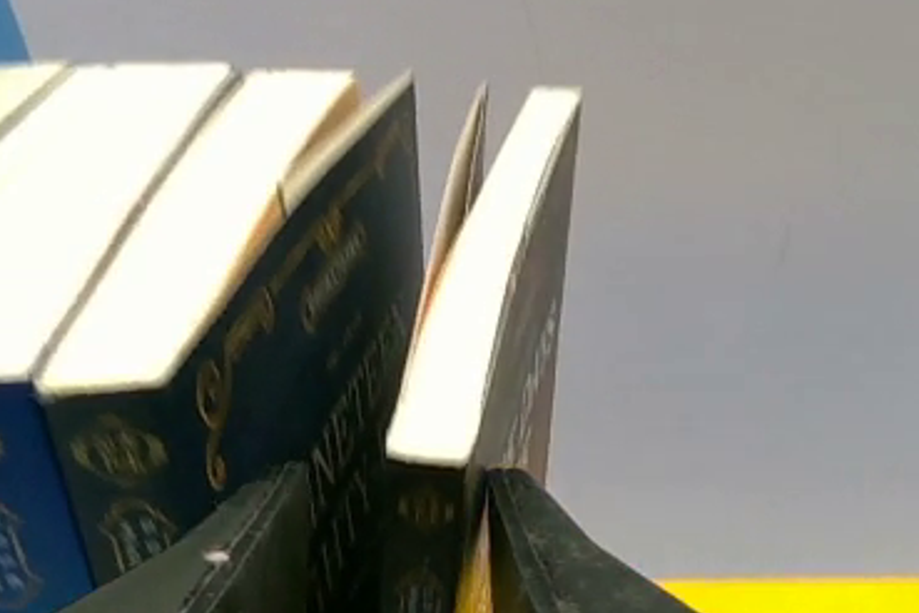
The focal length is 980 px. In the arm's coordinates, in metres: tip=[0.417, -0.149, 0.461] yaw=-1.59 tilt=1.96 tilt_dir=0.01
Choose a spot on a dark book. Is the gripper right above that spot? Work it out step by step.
Dark book: at (489, 290)
Going straight down, the gripper lands at: (394, 483)
Offset right in the picture: about 0.013 m
Offset up in the picture: about 0.010 m
Picture right, in the arm's axes = (cos(yaw), sin(yaw)) = (cos(-1.59), sin(-1.59)) = (-0.019, -1.000)
Picture up, in the arm's axes = (-sin(yaw), cos(yaw)) = (1.000, -0.019)
Move = offset right * picture right + offset up * picture up = 0.013 * (-0.019, -1.000) + 0.010 * (1.000, -0.019) = (0.010, -0.013) m
Goal = tip + move = (0.417, -0.149) + (0.010, -0.013) = (0.427, -0.162) m
Length of the move = sqrt(0.010^2 + (-0.013)^2) = 0.016 m
Lined up (within 0.02 m)? 0.016 < 0.02, so yes
